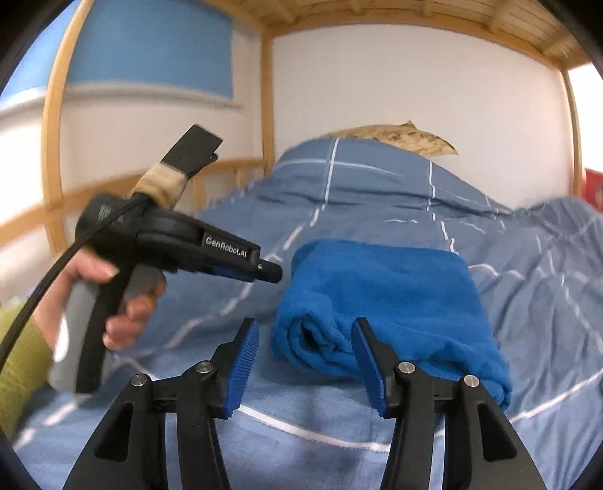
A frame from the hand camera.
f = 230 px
As for the patterned pillow near (406, 138) and the bright blue fleece pants near (380, 297), the farther away is the patterned pillow.
The distance from the patterned pillow near (406, 138) to the bright blue fleece pants near (380, 297) is 750 millimetres.
Ranking the spot at (458, 215) and the spot at (270, 175) by depth, the farther comes out as the spot at (270, 175).
Looking through the camera, the spot at (239, 124) is about 1047 millimetres away.
